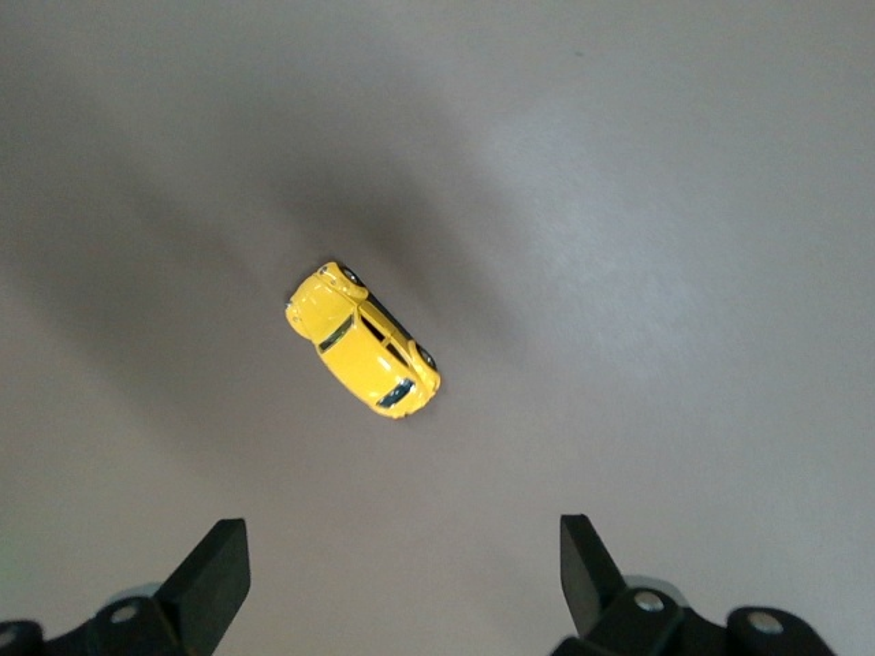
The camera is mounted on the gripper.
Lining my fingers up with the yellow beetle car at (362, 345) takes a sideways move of 3.1 centimeters to the left.
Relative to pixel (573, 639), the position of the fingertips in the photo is higher.
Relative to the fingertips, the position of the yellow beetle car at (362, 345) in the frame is higher.
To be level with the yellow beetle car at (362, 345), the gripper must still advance 13.6 centimeters.
